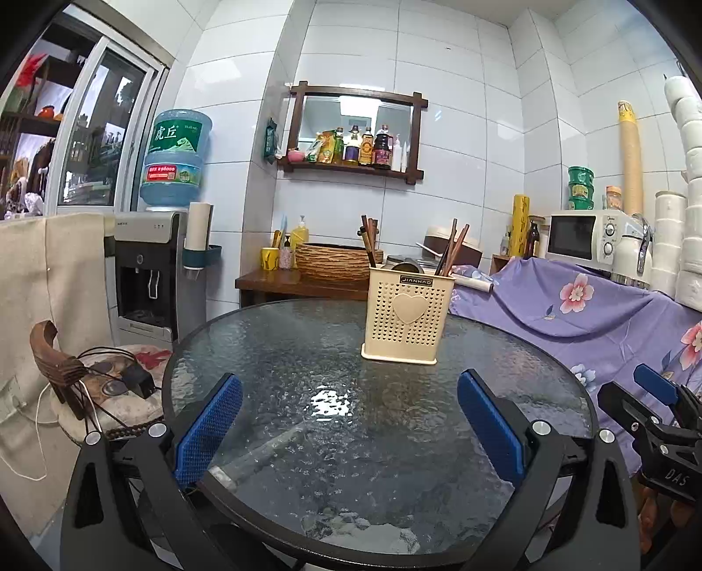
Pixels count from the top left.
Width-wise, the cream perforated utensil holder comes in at thirteen centimetres.
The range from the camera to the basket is one hundred one centimetres.
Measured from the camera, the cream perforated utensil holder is forty-three centimetres away.
